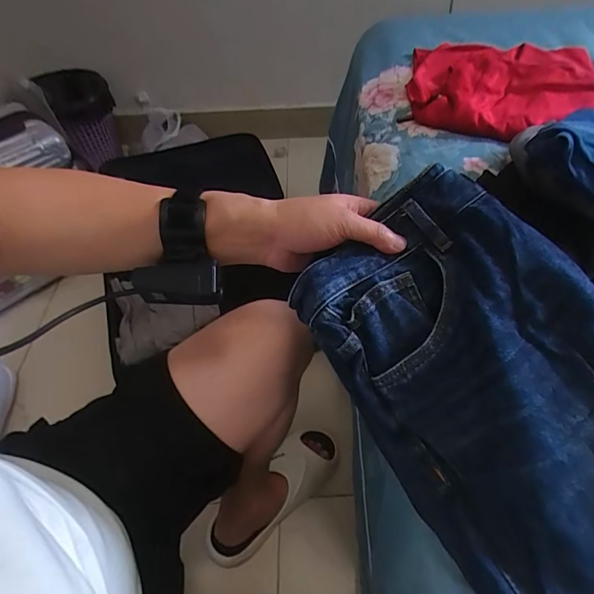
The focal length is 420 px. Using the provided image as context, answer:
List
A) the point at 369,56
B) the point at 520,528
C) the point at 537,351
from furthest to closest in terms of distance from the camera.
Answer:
the point at 369,56 → the point at 537,351 → the point at 520,528

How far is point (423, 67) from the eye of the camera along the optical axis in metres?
0.666

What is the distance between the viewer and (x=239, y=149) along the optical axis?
121.0 cm

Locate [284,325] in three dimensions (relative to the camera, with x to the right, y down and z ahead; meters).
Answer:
(-0.013, 0.032, 0.459)

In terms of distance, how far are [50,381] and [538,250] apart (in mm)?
1176

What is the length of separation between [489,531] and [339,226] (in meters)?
0.252

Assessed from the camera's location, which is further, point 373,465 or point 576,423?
point 373,465

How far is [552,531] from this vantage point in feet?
0.888

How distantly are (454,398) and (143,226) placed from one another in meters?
0.287

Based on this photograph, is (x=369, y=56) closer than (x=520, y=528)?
No

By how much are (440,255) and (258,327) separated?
0.211 meters

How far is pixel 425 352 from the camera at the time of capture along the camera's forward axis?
324mm

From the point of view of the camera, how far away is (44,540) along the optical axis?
0.229 metres

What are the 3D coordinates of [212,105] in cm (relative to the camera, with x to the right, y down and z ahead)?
(-24.6, -56.3, 124.4)

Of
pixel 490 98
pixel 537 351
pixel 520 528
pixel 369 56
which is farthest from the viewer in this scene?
pixel 369 56

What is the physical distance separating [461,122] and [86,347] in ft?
3.370

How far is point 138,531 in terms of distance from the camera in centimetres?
46.2

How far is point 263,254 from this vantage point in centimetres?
37.1

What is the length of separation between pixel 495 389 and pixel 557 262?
0.386 feet

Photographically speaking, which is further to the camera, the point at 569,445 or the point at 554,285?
the point at 554,285

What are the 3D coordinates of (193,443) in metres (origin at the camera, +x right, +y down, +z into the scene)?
(-0.109, 0.156, 0.456)

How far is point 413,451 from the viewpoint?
321 millimetres

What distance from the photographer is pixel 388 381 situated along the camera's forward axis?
0.328 metres
